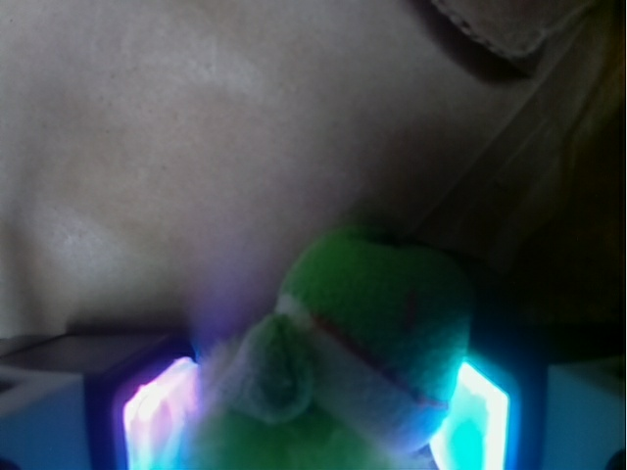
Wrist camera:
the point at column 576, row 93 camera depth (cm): 4.7
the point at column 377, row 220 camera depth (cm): 4.9
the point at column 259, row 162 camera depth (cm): 4.6
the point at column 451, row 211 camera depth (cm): 5.0
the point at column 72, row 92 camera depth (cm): 4.3
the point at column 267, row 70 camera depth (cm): 4.4
